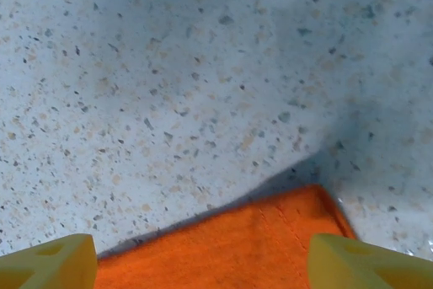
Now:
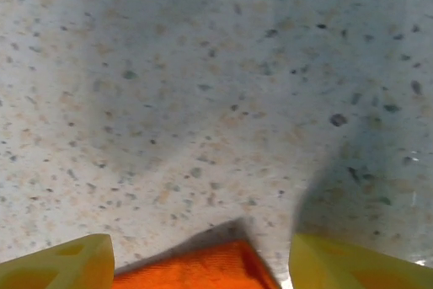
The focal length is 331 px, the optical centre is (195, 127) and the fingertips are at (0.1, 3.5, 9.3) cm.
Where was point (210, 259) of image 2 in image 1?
[287, 202]
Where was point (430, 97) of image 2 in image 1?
out of view
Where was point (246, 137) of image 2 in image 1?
[341, 81]
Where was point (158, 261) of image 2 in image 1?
[229, 209]
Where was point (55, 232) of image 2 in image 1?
[119, 186]
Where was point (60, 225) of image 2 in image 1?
[126, 178]
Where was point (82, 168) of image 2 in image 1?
[161, 117]
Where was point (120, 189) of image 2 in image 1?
[199, 138]
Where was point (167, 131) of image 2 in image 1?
[259, 76]
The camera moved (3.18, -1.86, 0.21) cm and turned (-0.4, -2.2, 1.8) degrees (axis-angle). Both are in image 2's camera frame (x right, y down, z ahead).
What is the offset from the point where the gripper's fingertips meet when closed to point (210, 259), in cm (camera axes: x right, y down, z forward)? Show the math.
Match in image 1: (287, 202)
Lens distortion: small
Corrected for the turn = (287, 202) rotated by (0.4, 2.2, -1.8) degrees = (303, 197)
Shift in x = 303 - 210 = 93 px
Pixels from centre = 303 - 195 = 108 px
Depth = (focal length * move right - pixels from centre * move ahead) / shift = (331 * 3.18 - 108 * 0.21) / 93 = (1052.58 - 22.68) / 93 = 1029.9 / 93 = 11.1 cm
Right of the camera = (x - centre x) * depth / focal length = (210 - 195) * 11.1 / 331 = 0.5 cm
Down from the camera = (y - centre y) * depth / focal length = (259 - 127) * 11.1 / 331 = 4.4 cm
Offset = (right, down, depth) - fingertips = (0.5, 4.4, 11.1) - (0.1, 3.5, 9.3) = (0.4, 0.9, 1.8) cm
Between the fingers? maybe
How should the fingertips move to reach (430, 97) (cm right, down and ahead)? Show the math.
Match in image 1: out of view, so can't triangulate
Depth: about 7.4 cm
Right of the camera = (x - centre x) * depth / focal length = (430 - 195) * 7.4 / 331 = 5.3 cm
Down from the camera = (y - centre y) * depth / focal length = (97 - 127) * 7.4 / 331 = -0.7 cm
Offset = (right, down, depth) - fingertips = (5.3, -0.7, 7.4) - (0.1, 3.5, 9.3) = (5.2, -4.2, -1.9) cm
Between the fingers? no
